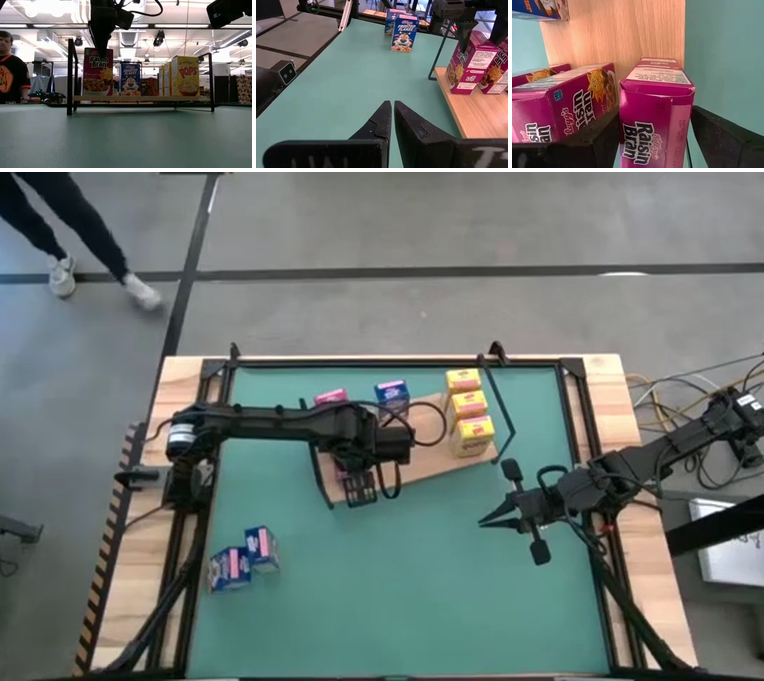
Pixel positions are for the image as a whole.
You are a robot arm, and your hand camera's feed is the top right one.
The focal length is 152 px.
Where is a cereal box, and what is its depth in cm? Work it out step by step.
Location: (653, 114)
Opposite edges: (620, 112), (690, 112)
Size in the image = 690 - 620 = 70 px
True size ~ 3.9 cm
Depth = focal length * true size / size in the image = 152 * 3.9 / 70 = 8.5 cm
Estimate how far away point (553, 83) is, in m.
0.11
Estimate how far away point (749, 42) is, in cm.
21.2
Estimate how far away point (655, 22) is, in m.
0.18
